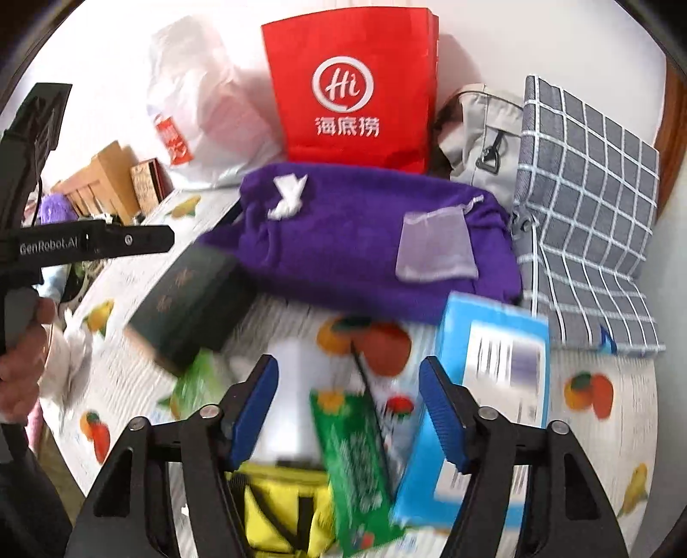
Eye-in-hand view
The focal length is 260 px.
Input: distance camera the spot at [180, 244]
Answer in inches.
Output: Roughly 13.2in.
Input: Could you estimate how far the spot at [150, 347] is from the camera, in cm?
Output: Roughly 16.7cm.
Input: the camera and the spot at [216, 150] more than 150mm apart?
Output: Yes.
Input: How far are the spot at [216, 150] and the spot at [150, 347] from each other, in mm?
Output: Roughly 318mm.
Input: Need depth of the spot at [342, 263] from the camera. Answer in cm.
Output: Roughly 28.1cm.
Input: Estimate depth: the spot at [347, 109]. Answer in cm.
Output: Roughly 30.2cm.
